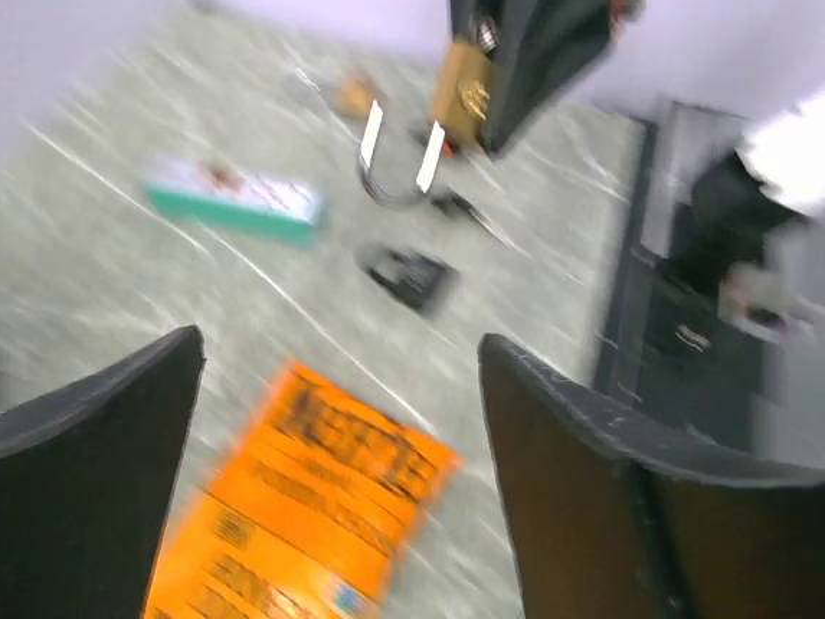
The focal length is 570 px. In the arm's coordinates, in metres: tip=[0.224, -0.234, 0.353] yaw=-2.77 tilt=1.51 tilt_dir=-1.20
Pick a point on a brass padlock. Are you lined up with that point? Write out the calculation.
Brass padlock: pixel (461, 97)
Spot straight below the gripper: (353, 554)
Error right in the image ≈ 0.041 m
Error up in the image ≈ 0.104 m
Image right, in the arm's axes = (cos(yaw), sin(yaw)) = (cos(-2.77), sin(-2.77)) = (-0.932, -0.363)
Image up, in the arm's axes = (-sin(yaw), cos(yaw)) = (0.363, -0.932)
Move = error right × image right + error up × image up = 0.041 × (-0.932, -0.363) + 0.104 × (0.363, -0.932) = (0.000, -0.112) m
Goal = tip + move = (0.224, -0.234) + (0.000, -0.112) = (0.224, -0.346) m
Length of the move = √(0.000² + (-0.112)²) = 0.112 m
Lined up (within 0.02 m)? 0.112 ≥ 0.02, so no
